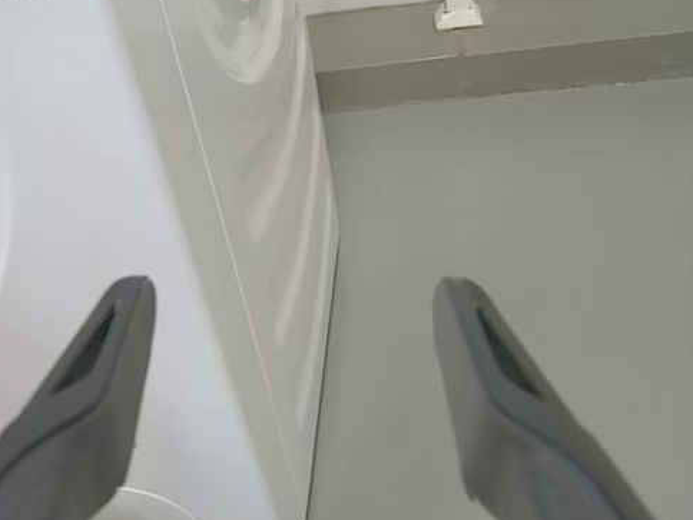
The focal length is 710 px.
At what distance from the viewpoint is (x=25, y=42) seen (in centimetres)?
26.3

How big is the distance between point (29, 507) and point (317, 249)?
2.013ft

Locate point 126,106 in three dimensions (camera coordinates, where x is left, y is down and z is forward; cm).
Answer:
(9.1, -6.4, 28.1)

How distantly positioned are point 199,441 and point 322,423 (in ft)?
0.747

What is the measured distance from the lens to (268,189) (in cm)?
48.5

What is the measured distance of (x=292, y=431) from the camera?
21.20 inches

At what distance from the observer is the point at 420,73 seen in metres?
1.009

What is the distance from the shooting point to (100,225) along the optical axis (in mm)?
323

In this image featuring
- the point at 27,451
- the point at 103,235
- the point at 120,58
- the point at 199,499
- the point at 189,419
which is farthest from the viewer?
the point at 199,499

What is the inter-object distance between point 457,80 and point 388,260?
35.7cm

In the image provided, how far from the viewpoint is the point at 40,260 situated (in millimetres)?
339

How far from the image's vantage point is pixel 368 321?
728 millimetres

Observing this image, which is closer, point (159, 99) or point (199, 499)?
point (159, 99)

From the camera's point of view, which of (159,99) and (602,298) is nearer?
(159,99)

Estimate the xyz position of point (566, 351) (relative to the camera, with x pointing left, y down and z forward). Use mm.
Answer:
(-196, 80, 670)

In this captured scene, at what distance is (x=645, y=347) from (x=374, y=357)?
23.8cm

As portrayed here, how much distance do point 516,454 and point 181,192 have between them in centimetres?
26.5

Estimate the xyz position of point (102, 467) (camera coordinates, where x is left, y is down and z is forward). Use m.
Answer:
(0.028, 0.024, 0.083)

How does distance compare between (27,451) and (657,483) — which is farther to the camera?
(657,483)

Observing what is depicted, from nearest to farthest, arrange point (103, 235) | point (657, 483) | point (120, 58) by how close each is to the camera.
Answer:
point (120, 58) → point (103, 235) → point (657, 483)

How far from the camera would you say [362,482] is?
0.596 metres

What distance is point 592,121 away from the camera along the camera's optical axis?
943 mm

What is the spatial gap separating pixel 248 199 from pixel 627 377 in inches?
15.16
